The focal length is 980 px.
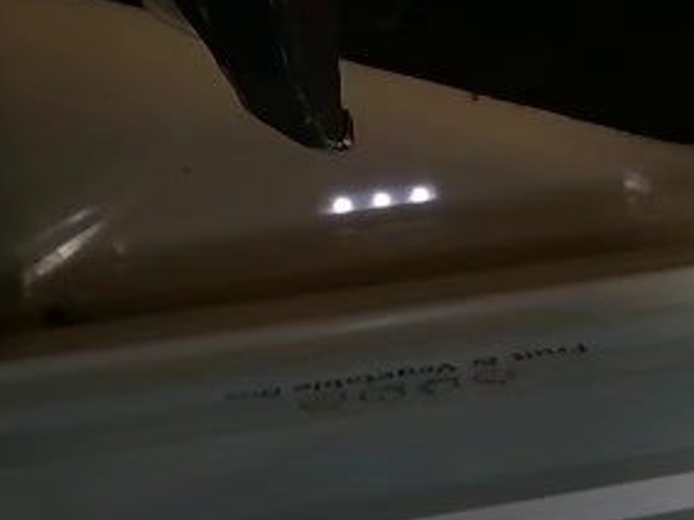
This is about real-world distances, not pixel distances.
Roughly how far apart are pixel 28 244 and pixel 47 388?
11.0cm

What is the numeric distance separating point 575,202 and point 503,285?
0.260 feet

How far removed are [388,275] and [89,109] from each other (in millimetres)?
188

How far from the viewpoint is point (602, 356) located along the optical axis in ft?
1.447

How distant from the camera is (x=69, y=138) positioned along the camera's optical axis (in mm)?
551

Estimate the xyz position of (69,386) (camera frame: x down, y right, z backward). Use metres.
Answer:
(0.061, -0.132, -0.485)

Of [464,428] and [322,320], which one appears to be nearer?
[464,428]

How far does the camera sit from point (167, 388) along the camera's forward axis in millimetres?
470

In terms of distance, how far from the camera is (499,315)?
1.591 feet

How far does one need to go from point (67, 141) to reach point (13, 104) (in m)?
0.034

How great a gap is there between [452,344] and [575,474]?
180 millimetres

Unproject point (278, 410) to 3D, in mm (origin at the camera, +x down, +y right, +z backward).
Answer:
(66, -29, -432)

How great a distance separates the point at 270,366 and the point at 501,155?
0.183 m

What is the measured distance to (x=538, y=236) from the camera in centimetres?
55.6

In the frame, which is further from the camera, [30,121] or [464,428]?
[30,121]

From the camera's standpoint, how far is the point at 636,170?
0.548m

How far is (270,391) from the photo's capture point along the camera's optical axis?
1.489ft

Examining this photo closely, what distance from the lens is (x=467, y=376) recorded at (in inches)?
17.14

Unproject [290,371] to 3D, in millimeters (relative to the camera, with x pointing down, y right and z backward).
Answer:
(53, -25, -467)

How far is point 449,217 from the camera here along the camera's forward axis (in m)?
0.556
